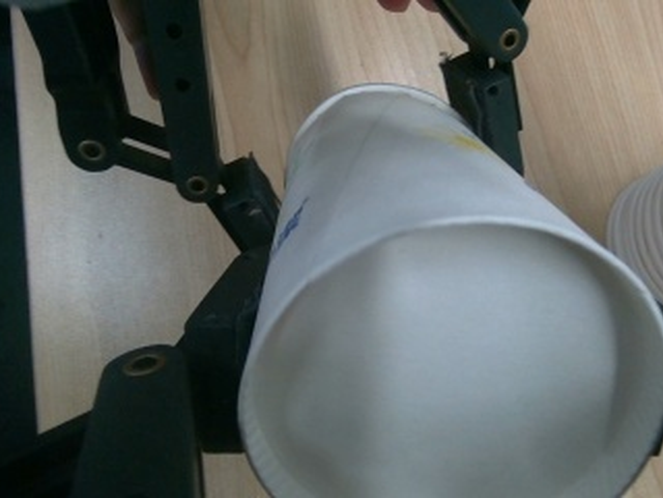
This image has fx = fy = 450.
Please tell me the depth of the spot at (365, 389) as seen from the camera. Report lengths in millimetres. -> 66 millimetres.
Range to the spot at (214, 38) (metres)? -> 0.215 metres.
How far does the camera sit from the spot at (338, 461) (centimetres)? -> 7.0 centimetres.
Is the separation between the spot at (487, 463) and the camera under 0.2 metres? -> Yes.
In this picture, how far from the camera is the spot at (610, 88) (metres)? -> 0.211 metres.
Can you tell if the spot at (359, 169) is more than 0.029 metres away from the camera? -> Yes.
